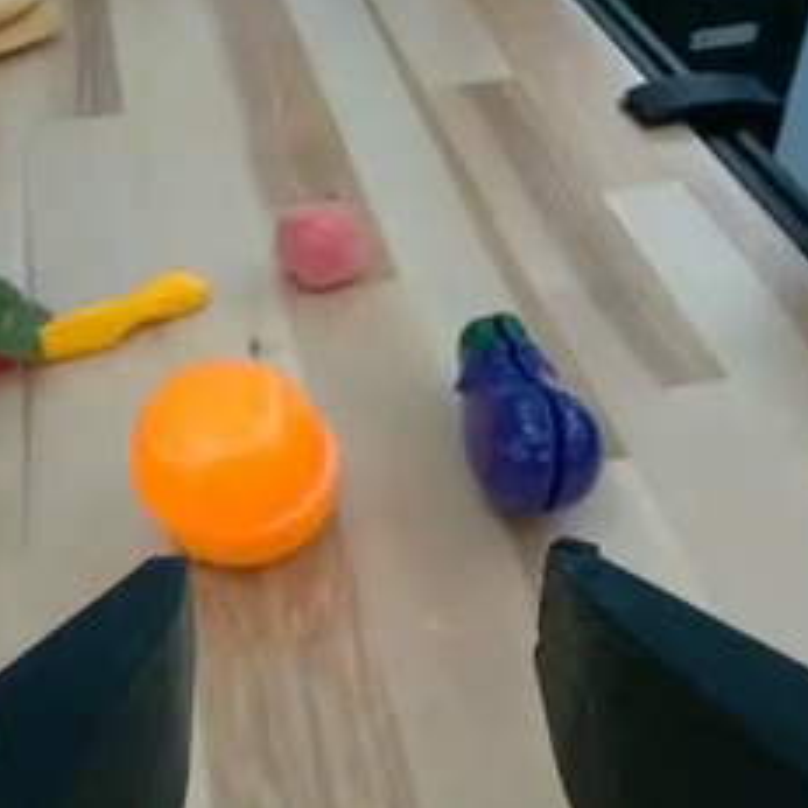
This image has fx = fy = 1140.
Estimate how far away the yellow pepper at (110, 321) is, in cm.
39.5
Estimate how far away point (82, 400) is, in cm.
36.6
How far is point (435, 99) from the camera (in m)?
0.500
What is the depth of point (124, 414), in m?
0.360
